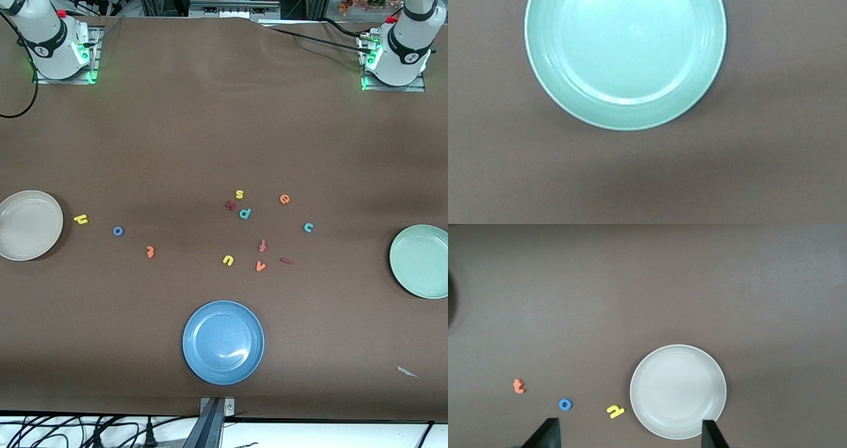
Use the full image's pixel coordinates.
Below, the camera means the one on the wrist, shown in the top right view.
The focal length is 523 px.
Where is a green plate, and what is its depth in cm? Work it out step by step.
Position in the image: (625, 30)
Edge pixels: (525, 30), (726, 30)
Span in the image = 726 - 525 = 201 px
Real span ~ 19.7 cm
Distance = focal length * real span / span in the image = 523 * 19.7 / 201 = 51.3 cm
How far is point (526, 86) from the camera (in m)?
0.55
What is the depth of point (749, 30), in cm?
52.8
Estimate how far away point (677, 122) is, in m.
0.55
